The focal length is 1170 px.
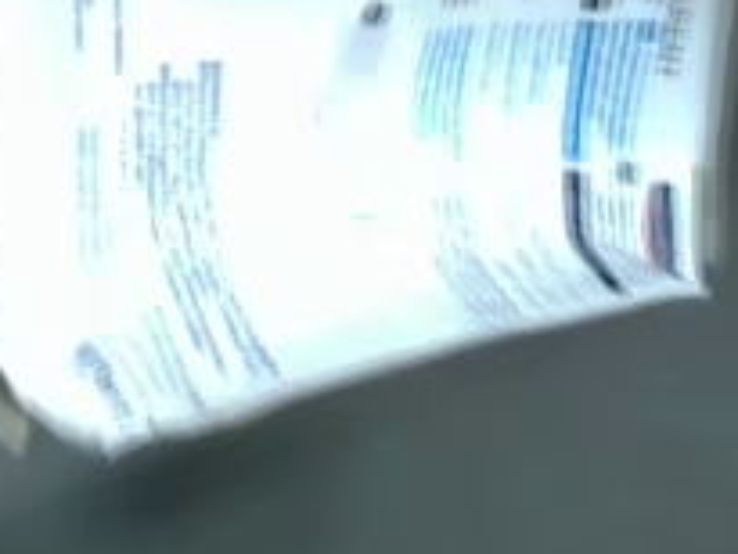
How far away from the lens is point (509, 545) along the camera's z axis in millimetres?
196

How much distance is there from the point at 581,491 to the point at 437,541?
0.028m

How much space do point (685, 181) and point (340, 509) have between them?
0.231 ft

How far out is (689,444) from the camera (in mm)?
209

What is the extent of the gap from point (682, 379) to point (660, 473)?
0.017 metres

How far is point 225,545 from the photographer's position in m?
0.173

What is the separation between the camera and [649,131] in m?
0.164

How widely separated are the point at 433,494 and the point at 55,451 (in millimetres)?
61

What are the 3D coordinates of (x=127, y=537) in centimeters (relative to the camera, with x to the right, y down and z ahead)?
(-3.4, 3.6, 16.6)

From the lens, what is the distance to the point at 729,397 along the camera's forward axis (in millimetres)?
211

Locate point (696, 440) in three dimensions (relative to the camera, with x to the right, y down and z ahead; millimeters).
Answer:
(57, 28, 210)

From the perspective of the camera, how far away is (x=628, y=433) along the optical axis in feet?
0.666

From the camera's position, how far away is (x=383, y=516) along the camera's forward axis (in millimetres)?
184

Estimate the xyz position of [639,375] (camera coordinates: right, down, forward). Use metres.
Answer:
(0.045, 0.016, 0.202)

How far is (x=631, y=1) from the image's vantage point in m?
0.158

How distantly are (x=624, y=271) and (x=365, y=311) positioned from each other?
4.4 centimetres

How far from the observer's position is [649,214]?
168mm
